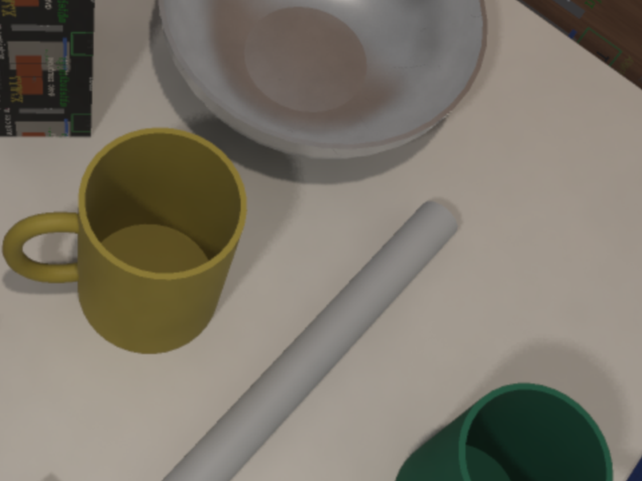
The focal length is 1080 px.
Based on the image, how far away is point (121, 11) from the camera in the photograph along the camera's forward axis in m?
0.655

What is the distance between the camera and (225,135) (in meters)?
0.634

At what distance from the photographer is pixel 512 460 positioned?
0.568m

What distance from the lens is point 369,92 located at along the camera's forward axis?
2.168 feet

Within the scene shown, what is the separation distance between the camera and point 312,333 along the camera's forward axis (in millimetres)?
570

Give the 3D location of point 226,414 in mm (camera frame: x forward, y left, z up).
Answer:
(547, 48, -89)

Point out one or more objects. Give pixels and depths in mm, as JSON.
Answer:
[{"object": "mug", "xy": [146, 226], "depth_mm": 596}, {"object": "box", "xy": [31, 6], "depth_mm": 496}]

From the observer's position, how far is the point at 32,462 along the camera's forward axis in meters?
0.535

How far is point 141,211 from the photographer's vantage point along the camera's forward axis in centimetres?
58.0

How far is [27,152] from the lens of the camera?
60.3 centimetres

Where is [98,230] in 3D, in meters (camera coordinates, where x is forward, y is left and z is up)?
(0.566, 0.118, 0.005)
